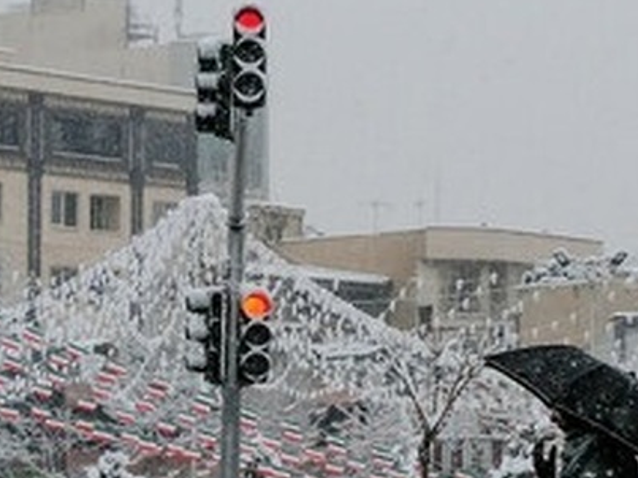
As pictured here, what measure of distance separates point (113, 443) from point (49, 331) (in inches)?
96.4

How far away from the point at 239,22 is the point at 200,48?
16.8 inches

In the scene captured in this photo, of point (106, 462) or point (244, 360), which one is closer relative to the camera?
point (244, 360)

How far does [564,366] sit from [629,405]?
46 cm

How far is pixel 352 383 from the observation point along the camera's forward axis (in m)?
49.2

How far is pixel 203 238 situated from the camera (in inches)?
1790

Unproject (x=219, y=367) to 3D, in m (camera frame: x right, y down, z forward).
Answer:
(-0.87, 1.13, 22.53)

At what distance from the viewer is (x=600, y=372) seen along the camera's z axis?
9.23 metres

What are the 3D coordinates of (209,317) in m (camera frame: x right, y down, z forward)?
(-0.96, 0.69, 22.61)

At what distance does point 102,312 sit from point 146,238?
4.87 ft

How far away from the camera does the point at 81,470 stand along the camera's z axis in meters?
56.9

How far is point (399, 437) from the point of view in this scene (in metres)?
53.0

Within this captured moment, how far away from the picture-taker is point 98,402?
151ft

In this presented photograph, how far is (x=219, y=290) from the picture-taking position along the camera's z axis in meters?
22.7

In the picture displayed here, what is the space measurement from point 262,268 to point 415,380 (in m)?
4.52

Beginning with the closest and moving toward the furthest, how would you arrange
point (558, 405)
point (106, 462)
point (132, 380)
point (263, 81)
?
point (558, 405) → point (263, 81) → point (106, 462) → point (132, 380)

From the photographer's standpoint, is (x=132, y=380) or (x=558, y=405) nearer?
(x=558, y=405)

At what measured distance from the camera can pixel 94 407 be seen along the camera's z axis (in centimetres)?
4824

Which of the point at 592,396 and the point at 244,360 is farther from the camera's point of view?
the point at 244,360

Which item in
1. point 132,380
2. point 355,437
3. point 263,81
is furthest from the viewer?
point 355,437

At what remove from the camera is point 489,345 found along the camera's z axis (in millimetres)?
53516

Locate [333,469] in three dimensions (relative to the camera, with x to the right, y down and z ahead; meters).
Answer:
(0.28, 4.45, 49.73)

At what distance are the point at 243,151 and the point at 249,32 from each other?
1.52m
